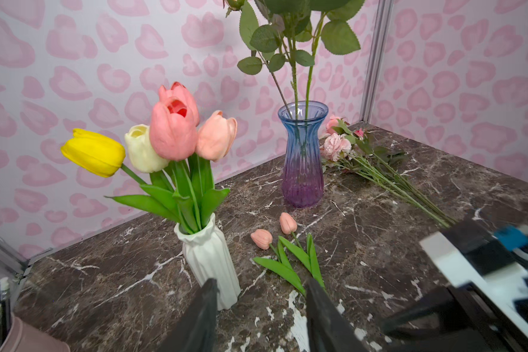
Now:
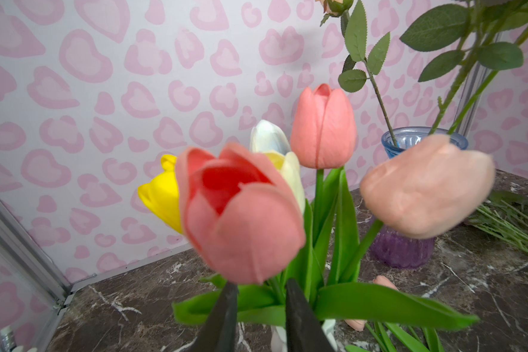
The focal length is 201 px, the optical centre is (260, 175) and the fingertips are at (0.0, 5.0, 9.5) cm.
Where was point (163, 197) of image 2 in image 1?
[78, 153]
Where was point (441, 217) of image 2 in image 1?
[218, 150]
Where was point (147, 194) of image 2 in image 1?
[65, 151]
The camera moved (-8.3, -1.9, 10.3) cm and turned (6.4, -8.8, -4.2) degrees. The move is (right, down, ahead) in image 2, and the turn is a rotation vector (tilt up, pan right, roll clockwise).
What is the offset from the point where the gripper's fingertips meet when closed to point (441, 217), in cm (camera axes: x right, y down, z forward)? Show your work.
In image 1: (218, 150)
Lens distortion: small
Corrected for the turn = (218, 150) rotated by (-6.4, 8.8, 4.2) degrees = (251, 171)
Parallax in x = 251 − 441 = -190 px
Pixels from centre = 251 − 260 = -9 px
Depth = (focal length × move right − pixels from centre × move ahead) ÷ parallax = (201 × (-8.3) − (-9) × 10.3) ÷ (-190) = (-1668.3 − (-92.7)) ÷ (-190) = -1575.6 ÷ (-190) = 8.3 cm
Right of the camera = (x − centre x) × depth ÷ focal length = (441 − 260) × 8.3 ÷ 201 = 7.5 cm
Down from the camera = (y − centre y) × depth ÷ focal length = (217 − 175) × 8.3 ÷ 201 = 1.7 cm
Offset = (right, down, depth) − fingertips = (7.5, 1.7, 8.3) − (0.0, 5.0, 9.5) = (7.5, -3.3, -1.2) cm
Between the fingers? no
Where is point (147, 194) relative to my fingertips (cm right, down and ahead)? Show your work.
In image 1: (65, 151)
Lens distortion: small, but non-square pixels can throw off triangulation
Depth by eye ≈ 9.1 cm
Right of the camera = (x − centre x) × depth ÷ focal length = (147 − 260) × 9.1 ÷ 201 = -5.1 cm
Down from the camera = (y − centre y) × depth ÷ focal length = (194 − 175) × 9.1 ÷ 201 = 0.9 cm
Offset = (right, down, depth) − fingertips = (-5.1, 0.9, 9.1) − (0.0, 5.0, 9.5) = (-5.1, -4.1, -0.4) cm
Between the fingers? no
